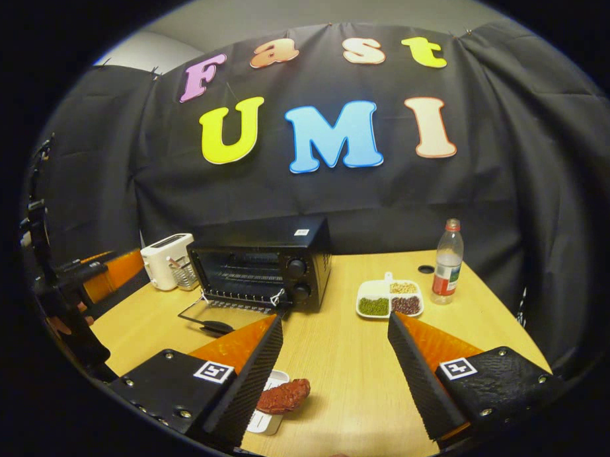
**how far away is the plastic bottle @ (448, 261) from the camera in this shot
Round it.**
Somewhere near 34 cm.

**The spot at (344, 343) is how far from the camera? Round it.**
Maybe 34 cm.

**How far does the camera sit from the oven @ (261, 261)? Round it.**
About 64 cm from the camera.

